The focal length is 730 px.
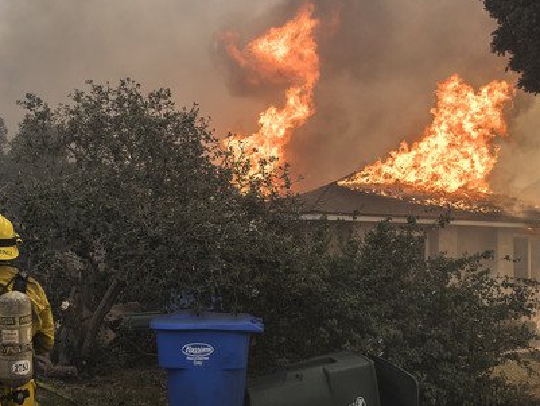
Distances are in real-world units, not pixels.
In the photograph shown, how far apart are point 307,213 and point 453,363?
3.34 metres

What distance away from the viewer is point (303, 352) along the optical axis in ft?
26.6

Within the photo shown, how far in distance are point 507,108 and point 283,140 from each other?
8.44 metres

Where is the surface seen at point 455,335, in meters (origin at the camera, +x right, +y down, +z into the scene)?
(2.03, 1.46, 8.32)

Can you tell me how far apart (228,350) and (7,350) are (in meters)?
2.47

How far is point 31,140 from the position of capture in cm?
905

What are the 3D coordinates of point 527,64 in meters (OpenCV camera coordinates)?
(4.38, -2.39, 13.21)

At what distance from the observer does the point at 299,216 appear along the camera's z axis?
9218 millimetres

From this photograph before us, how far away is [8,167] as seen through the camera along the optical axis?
75.3ft

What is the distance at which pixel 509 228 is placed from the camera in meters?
20.0

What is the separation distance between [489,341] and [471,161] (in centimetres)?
1488

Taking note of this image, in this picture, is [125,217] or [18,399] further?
[125,217]

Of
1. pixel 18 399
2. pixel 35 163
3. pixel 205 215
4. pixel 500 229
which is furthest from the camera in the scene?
pixel 500 229

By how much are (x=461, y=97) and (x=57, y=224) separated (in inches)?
683

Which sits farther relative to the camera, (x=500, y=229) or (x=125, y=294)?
(x=500, y=229)

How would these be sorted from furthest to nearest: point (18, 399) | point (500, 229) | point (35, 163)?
point (500, 229), point (35, 163), point (18, 399)

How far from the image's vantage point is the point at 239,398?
620 centimetres

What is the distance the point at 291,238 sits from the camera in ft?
27.0

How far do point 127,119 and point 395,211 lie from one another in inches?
431

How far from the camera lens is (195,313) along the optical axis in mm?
6589

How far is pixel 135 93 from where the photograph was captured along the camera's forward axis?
29.6ft

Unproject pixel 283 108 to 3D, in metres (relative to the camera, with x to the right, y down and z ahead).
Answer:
(0.32, -2.50, 19.52)
